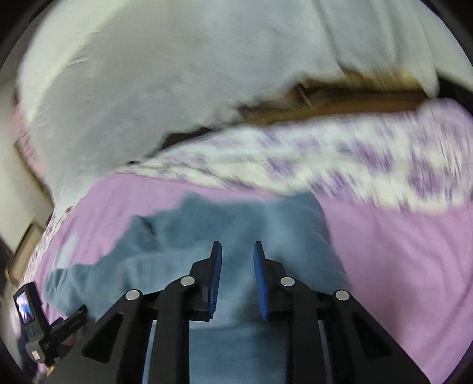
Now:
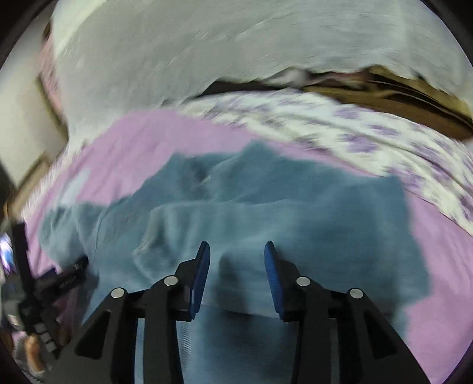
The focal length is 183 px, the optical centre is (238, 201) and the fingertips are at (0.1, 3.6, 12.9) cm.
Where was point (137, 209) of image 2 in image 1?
[113, 265]
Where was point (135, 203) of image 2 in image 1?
[111, 261]
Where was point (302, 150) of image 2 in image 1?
[228, 191]
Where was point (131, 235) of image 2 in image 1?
[112, 285]
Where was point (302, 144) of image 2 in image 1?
[228, 184]
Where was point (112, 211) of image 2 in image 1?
[96, 268]
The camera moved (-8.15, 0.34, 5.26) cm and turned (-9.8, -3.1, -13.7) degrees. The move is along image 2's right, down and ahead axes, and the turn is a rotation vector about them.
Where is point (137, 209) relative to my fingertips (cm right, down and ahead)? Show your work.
Same point in image 1: (113, 265)
Lens distortion: too large to triangulate
Estimated depth ≈ 20.3 cm
Right of the camera ≈ -12.6 cm
Down from the camera ≈ 1.0 cm
Offset = (right, down, depth) - fingertips = (-12.6, 1.0, 20.3) - (0.1, 3.6, 12.9) = (-12.7, -2.6, 7.4) cm
Would closing now pinch that exact spot? no
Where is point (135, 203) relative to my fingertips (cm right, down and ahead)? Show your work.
Same point in image 1: (111, 261)
Lens distortion: too large to triangulate
Estimated depth ≈ 20.9 cm
Right of the camera ≈ -13.2 cm
Down from the camera ≈ 0.4 cm
Offset = (right, down, depth) - fingertips = (-13.2, 0.4, 20.9) - (0.1, 3.6, 12.9) = (-13.3, -3.2, 8.0) cm
Would closing now pinch that exact spot? no
